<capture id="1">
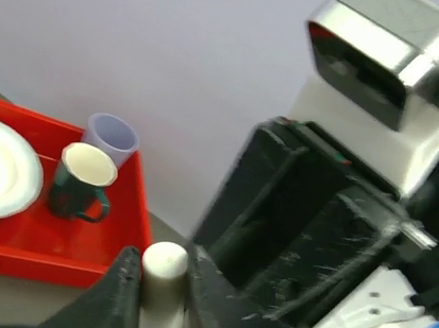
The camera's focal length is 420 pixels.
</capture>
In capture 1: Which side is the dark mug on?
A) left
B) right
A

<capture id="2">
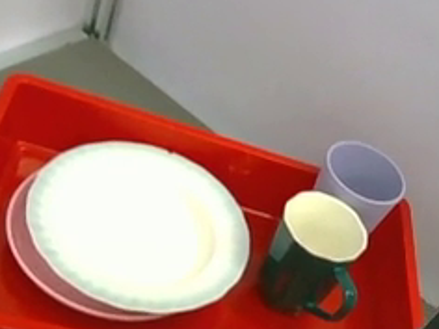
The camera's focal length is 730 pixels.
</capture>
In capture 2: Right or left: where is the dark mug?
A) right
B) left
A

